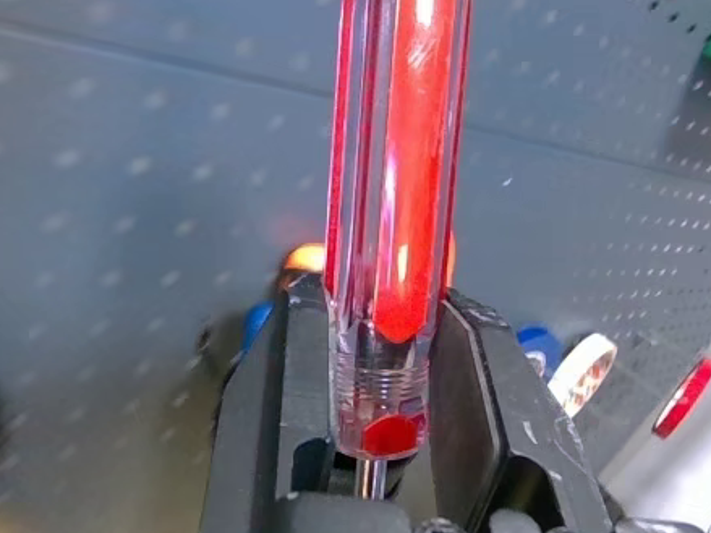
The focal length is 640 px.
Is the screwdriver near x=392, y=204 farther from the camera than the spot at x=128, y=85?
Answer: no
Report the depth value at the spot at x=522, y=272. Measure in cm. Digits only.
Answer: 41.2
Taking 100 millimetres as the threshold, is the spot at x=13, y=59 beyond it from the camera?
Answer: yes
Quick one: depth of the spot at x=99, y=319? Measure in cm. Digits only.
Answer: 24.7
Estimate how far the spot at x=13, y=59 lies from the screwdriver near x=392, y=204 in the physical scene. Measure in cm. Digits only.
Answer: 13.9
